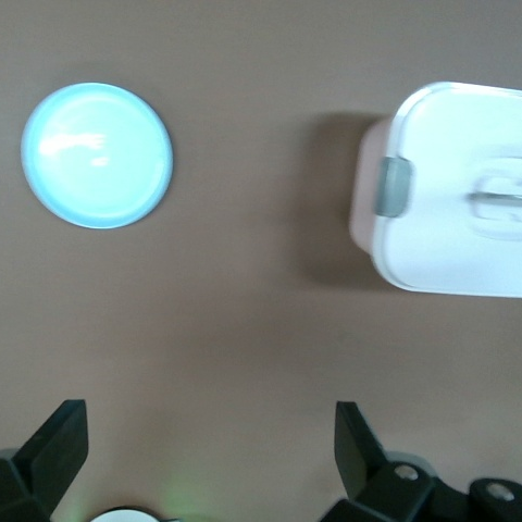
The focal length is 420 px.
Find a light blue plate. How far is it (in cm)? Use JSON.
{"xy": [97, 157], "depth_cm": 56.0}
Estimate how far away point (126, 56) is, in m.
0.541
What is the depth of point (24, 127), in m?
0.545
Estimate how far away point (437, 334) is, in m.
0.697
